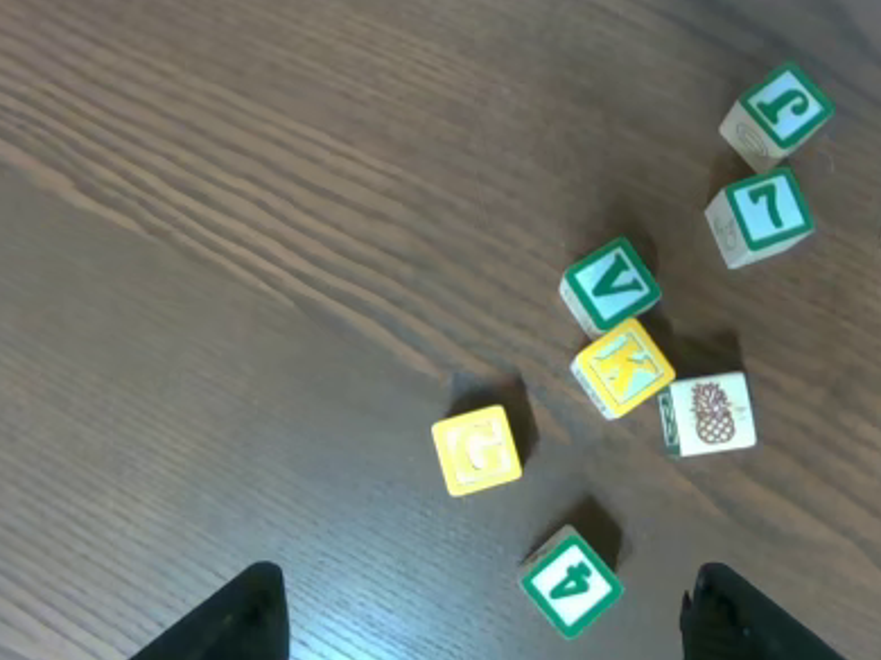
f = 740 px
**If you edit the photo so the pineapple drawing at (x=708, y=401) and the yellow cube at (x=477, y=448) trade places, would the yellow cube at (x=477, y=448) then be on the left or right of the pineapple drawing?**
right

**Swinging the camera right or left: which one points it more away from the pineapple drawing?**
left

